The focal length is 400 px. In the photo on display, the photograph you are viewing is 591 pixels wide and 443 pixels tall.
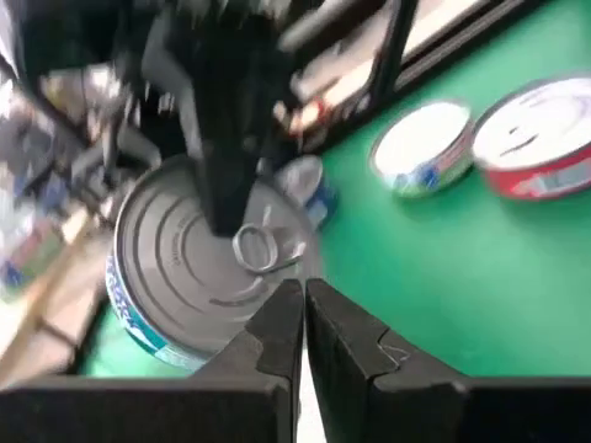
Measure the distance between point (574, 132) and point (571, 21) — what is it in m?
0.19

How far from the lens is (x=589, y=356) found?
7.45 inches

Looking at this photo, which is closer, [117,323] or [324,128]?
[324,128]

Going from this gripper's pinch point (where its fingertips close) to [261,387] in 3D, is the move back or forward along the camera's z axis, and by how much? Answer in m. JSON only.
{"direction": "back", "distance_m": 0.075}

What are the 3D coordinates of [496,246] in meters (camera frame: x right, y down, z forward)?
(0.125, 0.016, 0.256)

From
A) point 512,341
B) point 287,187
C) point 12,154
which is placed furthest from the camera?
point 12,154

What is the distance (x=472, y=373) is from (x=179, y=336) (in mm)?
159

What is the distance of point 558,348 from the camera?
0.20 m

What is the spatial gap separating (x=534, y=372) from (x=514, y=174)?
118 mm

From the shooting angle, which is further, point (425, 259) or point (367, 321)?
point (425, 259)

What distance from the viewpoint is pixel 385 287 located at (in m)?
0.29

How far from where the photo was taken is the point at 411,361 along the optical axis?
6.3 centimetres

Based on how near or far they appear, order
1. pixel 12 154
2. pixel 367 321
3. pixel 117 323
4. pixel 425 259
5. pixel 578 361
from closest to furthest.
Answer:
1. pixel 367 321
2. pixel 578 361
3. pixel 425 259
4. pixel 117 323
5. pixel 12 154

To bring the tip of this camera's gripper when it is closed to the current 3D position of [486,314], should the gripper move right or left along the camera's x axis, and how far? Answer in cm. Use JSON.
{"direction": "right", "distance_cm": 10.5}

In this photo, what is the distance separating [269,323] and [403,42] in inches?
16.17

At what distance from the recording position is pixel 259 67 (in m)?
0.16

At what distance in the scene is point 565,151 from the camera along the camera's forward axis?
0.23 m

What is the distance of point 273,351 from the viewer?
2.56 inches

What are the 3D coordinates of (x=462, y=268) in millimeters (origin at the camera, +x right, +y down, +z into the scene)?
(105, 30, 261)

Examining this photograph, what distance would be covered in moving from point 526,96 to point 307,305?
26.9 centimetres

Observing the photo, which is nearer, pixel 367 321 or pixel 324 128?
pixel 367 321

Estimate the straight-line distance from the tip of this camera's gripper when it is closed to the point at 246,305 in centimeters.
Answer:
4.7

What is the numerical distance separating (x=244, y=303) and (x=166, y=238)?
1.51 inches

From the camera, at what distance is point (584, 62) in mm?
320

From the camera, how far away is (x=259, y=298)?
0.15 metres

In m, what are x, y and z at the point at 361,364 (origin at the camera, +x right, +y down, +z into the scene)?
(0.010, 0.022, 0.062)

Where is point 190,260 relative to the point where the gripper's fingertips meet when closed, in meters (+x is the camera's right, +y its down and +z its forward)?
(-0.042, -0.005, 0.038)
